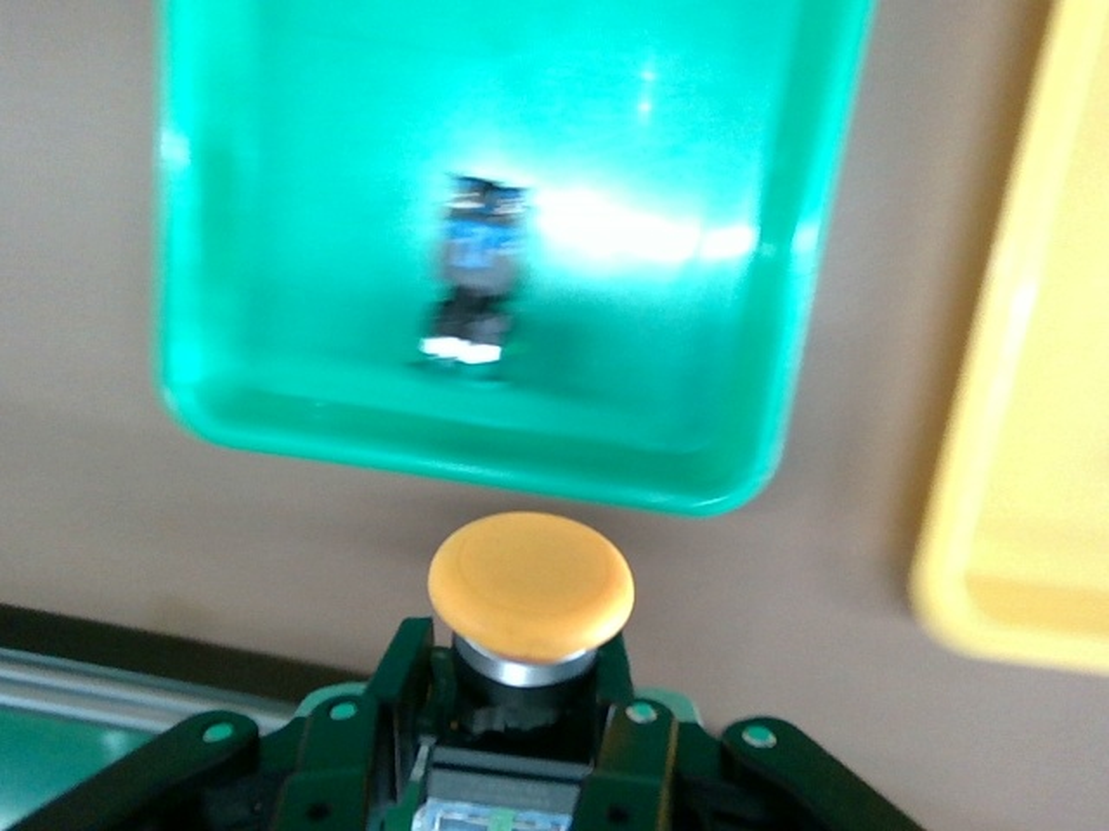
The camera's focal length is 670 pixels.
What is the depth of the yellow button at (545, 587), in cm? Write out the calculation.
Actual size ≈ 4.3 cm
Edges: (428, 587), (633, 587)
Size in the image = 633 - 428 = 205 px
Distance = focal length * actual size / size in the image = 670 * 4.3 / 205 = 14.1 cm
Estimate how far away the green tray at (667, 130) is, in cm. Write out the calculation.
Actual size ≈ 25.6 cm
Edges: (160, 257), (818, 257)
Size in the image = 818 - 160 = 658 px
Distance = focal length * actual size / size in the image = 670 * 25.6 / 658 = 26.1 cm
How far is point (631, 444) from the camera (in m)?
0.292
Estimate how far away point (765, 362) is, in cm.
26.5
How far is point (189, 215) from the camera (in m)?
0.265
